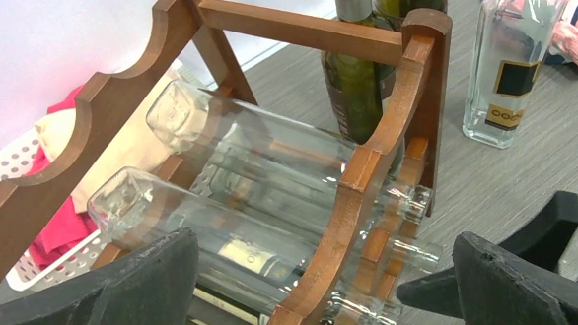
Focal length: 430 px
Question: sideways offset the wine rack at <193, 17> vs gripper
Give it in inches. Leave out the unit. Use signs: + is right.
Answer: -4.4

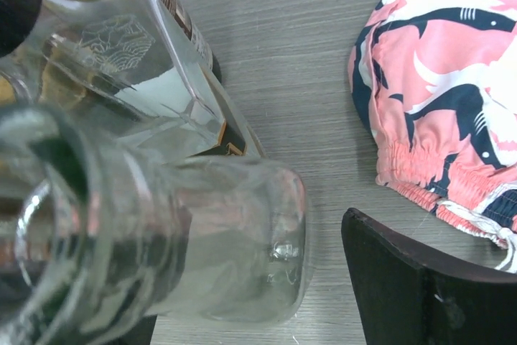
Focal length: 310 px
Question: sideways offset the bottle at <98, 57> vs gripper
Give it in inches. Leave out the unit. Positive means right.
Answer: -2.0

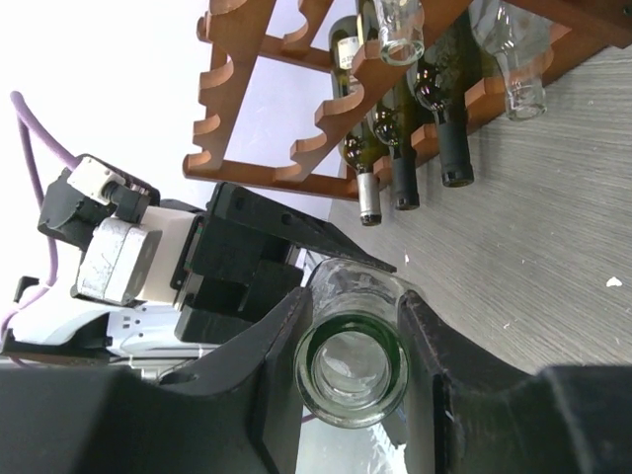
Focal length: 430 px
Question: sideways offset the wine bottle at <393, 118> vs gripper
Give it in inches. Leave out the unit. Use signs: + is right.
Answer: 1.6

